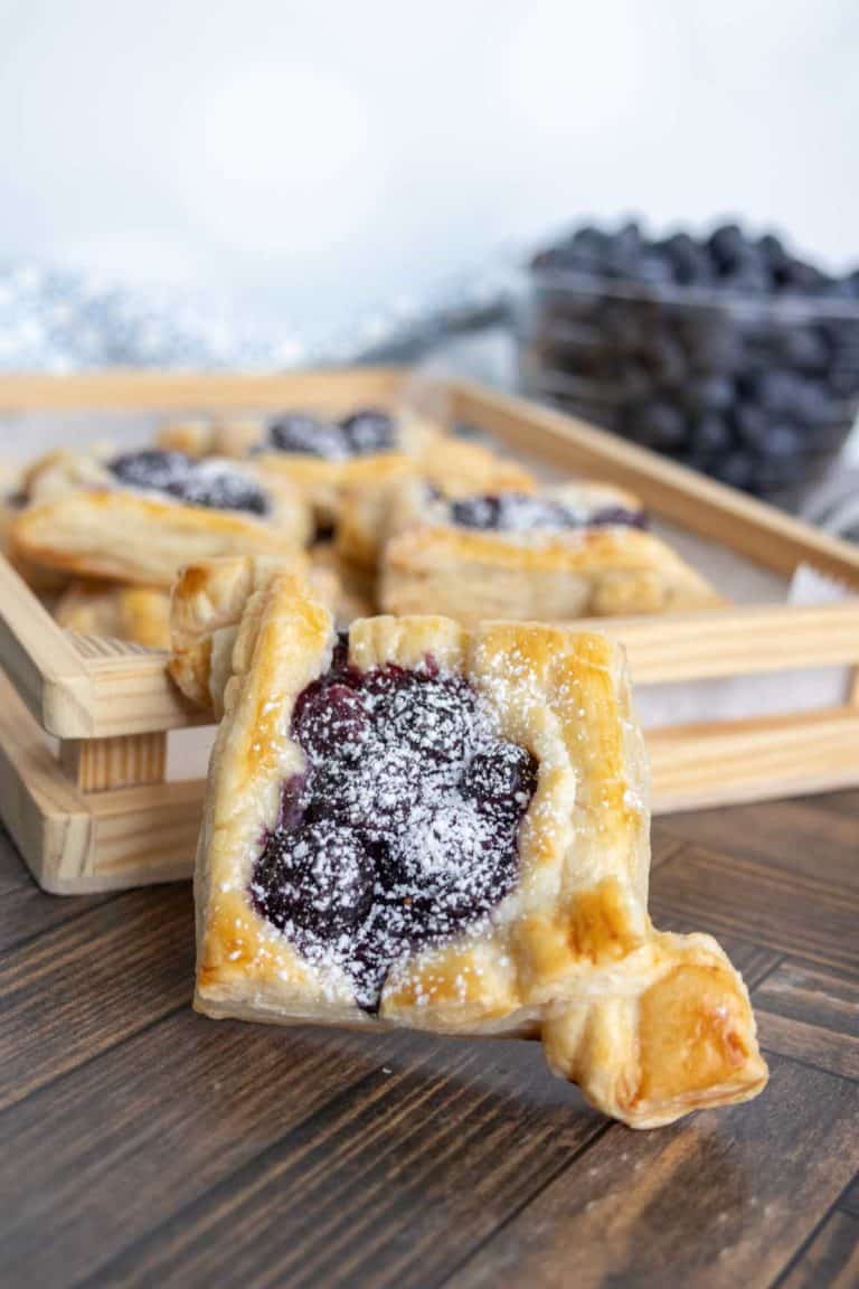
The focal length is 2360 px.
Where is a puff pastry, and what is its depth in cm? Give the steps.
Location: (451, 855)
Endpoints: (196, 622), (760, 1087)
Span in the image = √((760 - 196)² + (1087 - 622)²) = 731 px
True span ≈ 12.5 cm
Distance = focal length × true span / span in the image = 2360 × 12.5 / 731 = 40.4 cm
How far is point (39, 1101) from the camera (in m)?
0.40
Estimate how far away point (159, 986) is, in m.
0.44
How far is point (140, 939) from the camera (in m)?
0.45
